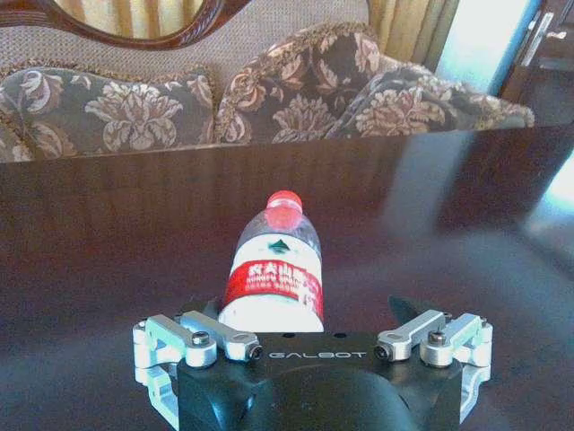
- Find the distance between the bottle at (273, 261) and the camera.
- Its depth is about 8.4 inches.
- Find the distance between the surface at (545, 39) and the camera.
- Its depth is about 67.7 inches.
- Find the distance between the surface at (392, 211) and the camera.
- Its depth is about 15.4 inches.
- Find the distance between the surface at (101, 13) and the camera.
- Its depth is about 64.3 inches.
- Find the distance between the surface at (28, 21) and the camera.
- Its depth is about 45.1 inches.
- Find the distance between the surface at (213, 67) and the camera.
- Its depth is about 55.7 inches.
